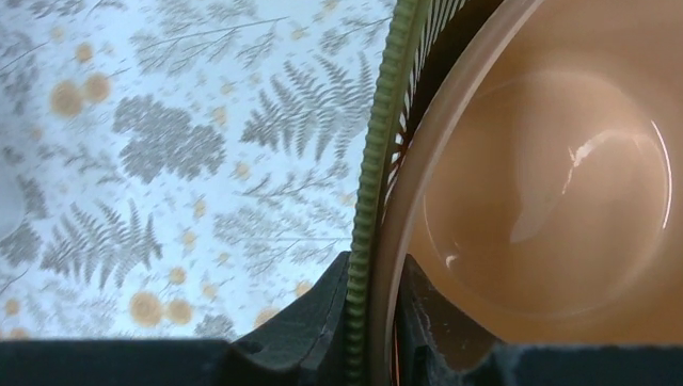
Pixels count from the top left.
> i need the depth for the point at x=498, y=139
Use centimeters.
20.7 cm
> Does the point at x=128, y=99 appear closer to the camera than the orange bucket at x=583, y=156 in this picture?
No
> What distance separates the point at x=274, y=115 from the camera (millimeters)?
455 mm
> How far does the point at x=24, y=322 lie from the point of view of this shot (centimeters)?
55.6 cm
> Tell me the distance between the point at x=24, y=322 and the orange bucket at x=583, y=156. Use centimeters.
61.6 cm
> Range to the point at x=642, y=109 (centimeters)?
20.0 cm
